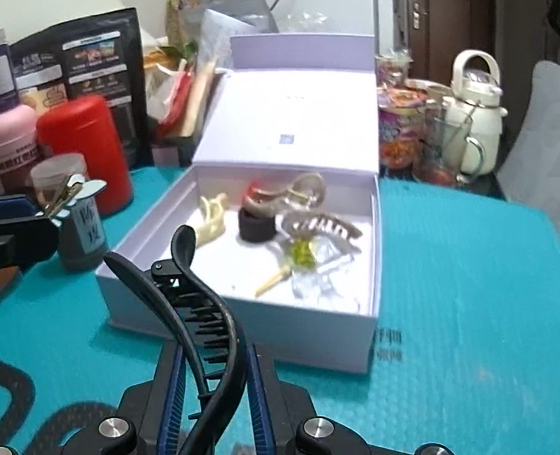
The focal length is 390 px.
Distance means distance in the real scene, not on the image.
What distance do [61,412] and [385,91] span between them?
628 millimetres

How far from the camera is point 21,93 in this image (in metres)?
0.44

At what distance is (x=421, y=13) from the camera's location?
318.4 cm

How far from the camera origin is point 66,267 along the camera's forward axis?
1.227 ft

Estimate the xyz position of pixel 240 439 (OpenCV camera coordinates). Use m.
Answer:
(-0.022, 0.139, 0.225)

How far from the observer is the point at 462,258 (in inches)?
14.99

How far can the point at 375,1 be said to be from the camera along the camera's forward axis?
36.95 inches

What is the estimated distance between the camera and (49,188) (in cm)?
31.9

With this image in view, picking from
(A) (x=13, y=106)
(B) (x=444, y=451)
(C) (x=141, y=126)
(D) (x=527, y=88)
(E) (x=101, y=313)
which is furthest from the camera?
(D) (x=527, y=88)

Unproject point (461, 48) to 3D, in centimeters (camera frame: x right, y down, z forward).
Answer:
(184.5, -174.5, 321.8)

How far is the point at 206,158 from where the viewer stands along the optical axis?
46.1 cm

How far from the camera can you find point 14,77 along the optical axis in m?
0.41

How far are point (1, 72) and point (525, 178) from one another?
39.79 inches

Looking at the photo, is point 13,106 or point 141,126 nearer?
point 13,106

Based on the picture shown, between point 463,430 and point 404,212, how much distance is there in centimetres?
28.1

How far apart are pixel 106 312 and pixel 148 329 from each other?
5.5 centimetres

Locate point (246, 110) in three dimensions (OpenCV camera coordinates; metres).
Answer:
(-0.043, -0.159, 0.508)

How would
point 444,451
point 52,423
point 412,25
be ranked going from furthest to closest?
1. point 412,25
2. point 52,423
3. point 444,451

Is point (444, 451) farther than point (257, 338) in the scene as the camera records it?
No

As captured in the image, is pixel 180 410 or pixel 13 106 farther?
pixel 13 106

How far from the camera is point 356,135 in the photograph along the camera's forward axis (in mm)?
458

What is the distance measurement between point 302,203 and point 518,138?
2.590 feet

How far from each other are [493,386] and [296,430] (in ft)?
0.82
